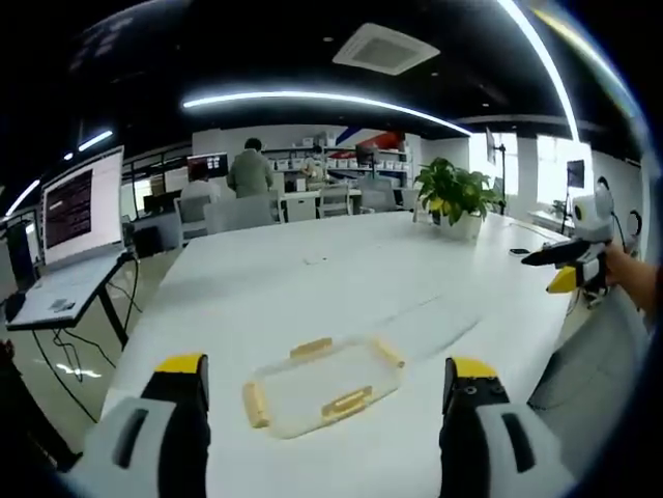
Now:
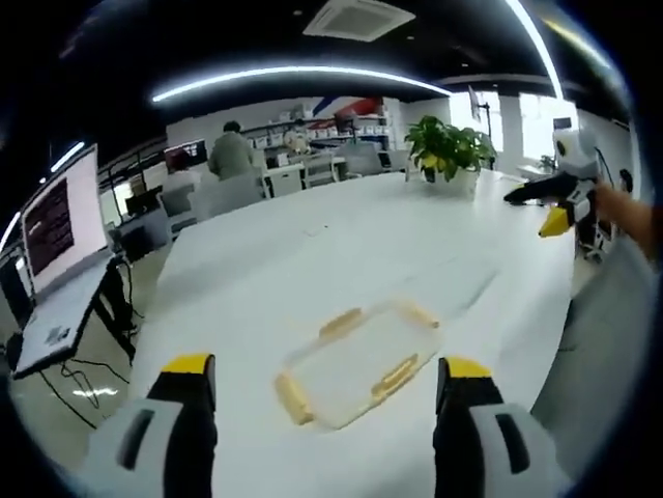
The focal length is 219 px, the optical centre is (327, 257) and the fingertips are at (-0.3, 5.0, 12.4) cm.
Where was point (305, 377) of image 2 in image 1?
[269, 389]
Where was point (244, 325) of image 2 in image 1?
[231, 335]
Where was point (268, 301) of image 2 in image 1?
[256, 319]
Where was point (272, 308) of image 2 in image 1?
[258, 326]
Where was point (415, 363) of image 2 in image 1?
[369, 395]
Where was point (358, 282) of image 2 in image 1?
[341, 315]
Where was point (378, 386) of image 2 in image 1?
[329, 407]
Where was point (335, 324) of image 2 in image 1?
[305, 348]
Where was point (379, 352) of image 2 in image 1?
[341, 379]
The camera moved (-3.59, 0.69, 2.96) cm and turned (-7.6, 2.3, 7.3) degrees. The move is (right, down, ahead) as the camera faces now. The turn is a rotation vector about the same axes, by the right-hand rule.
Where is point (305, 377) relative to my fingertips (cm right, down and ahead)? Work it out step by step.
In image 1: (269, 389)
Lens distortion: too large to triangulate
Estimated depth: about 22.0 cm
Right of the camera: about -2.5 cm
Down from the camera: about 13.6 cm
From the fingertips = (right, down, depth) - fingertips = (-2.5, 13.6, 22.0) - (-0.3, 5.0, 12.4) = (-2.2, 8.6, 9.6) cm
Would the fingertips close on that exact spot? no
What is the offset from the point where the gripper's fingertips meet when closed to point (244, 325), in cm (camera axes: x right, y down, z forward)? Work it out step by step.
In image 1: (231, 335)
Lens distortion: too large to triangulate
Estimated depth: about 30.8 cm
Right of the camera: about -12.7 cm
Down from the camera: about 10.4 cm
From the fingertips = (right, down, depth) - fingertips = (-12.7, 10.4, 30.8) - (-0.3, 5.0, 12.4) = (-12.4, 5.4, 18.4) cm
Would the fingertips close on that exact spot? no
